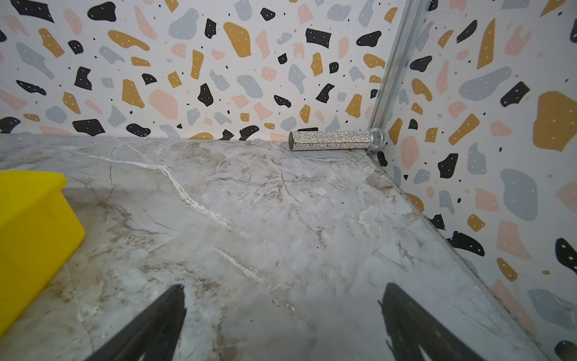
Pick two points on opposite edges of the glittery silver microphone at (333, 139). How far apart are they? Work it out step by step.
Actual size ≈ 22.6 cm
Endpoints: (288, 139), (386, 139)
Size in the image = 386 - 288 = 98 px
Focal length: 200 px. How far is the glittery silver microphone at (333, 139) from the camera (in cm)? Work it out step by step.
Depth = focal length × actual size / size in the image = 200 × 22.6 / 98 = 46.1 cm
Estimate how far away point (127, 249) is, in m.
0.226
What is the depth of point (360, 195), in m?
0.337
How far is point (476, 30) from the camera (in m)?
0.299
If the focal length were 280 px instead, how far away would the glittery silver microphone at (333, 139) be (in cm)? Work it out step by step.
Depth = focal length × actual size / size in the image = 280 × 22.6 / 98 = 64.6 cm
